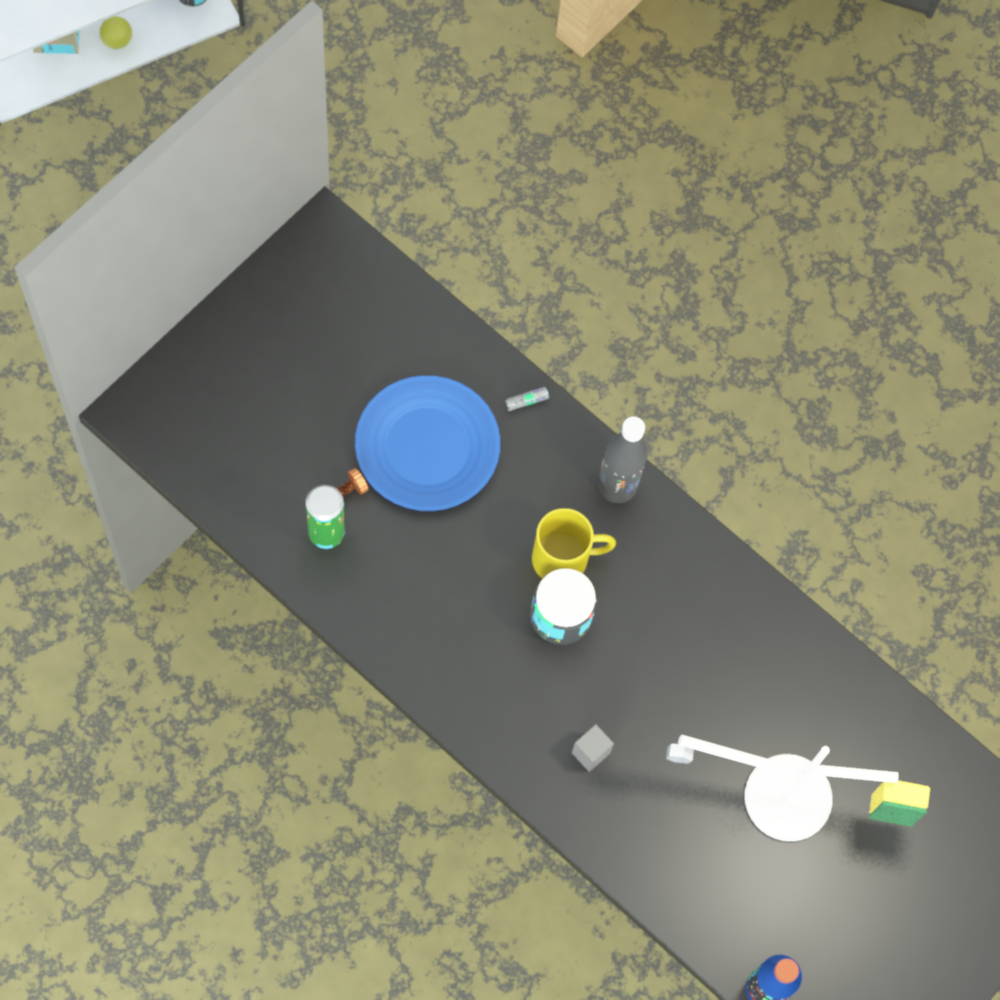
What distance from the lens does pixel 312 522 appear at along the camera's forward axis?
3.239 metres

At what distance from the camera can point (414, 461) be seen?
11.092 ft

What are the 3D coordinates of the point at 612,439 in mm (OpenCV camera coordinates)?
(162, -87, 3251)

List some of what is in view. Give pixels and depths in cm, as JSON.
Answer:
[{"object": "bottle", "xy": [623, 462], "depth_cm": 323.7}, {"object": "battery", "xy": [526, 399], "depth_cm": 341.0}]

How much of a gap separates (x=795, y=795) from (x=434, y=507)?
67.2 centimetres

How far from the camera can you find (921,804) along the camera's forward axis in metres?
3.038

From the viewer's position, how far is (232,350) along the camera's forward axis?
343.2 centimetres

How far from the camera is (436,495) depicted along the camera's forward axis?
335.6cm

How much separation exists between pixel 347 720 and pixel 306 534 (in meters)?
0.856

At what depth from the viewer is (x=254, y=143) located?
3.207m

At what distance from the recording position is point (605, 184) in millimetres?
4521

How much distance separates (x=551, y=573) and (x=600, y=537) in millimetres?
93

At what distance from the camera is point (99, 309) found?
3177 millimetres

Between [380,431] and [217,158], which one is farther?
[380,431]

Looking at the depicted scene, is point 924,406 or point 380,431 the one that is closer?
point 380,431

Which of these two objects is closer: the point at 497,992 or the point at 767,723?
the point at 767,723

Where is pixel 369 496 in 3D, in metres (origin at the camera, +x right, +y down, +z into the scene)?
(-0.194, -0.005, 3.362)

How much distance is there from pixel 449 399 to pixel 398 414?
0.080 metres
